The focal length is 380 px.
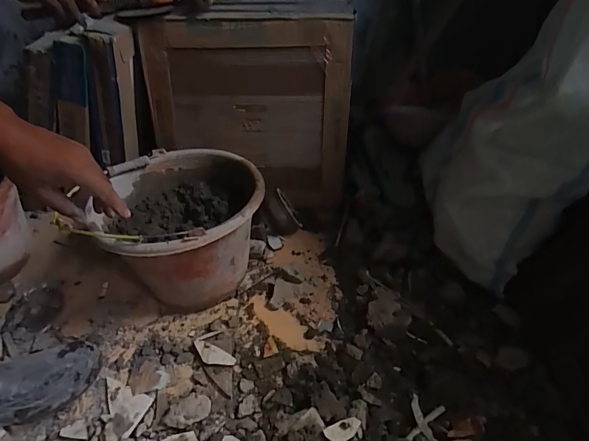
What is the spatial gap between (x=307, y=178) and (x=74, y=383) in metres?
0.576

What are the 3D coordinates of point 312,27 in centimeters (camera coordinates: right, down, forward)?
(3.4, -36.5, 71.1)

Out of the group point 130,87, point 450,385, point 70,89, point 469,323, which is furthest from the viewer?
point 130,87

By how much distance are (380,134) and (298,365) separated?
1.923ft

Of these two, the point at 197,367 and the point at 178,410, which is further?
the point at 197,367

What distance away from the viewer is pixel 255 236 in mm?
818

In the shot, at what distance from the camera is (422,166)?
2.798 feet

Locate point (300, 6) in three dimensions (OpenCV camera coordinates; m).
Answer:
(0.013, -0.431, 0.757)

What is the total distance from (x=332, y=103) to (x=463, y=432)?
59.8 cm

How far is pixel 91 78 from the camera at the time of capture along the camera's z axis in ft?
2.361

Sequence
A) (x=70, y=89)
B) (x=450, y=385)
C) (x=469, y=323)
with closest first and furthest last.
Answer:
(x=450, y=385)
(x=469, y=323)
(x=70, y=89)

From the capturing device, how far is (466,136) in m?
0.653

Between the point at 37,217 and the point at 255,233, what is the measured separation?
0.554m

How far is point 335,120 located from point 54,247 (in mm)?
678

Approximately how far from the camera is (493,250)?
653mm

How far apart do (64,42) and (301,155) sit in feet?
1.585

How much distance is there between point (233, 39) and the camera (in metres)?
0.717

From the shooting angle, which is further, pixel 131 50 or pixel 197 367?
pixel 131 50

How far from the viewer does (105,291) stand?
0.725 meters

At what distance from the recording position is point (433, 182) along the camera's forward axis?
0.793 m

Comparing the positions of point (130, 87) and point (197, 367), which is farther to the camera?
point (130, 87)

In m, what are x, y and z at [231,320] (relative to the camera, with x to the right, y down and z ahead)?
(-0.112, 0.180, 0.675)

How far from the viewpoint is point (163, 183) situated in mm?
734
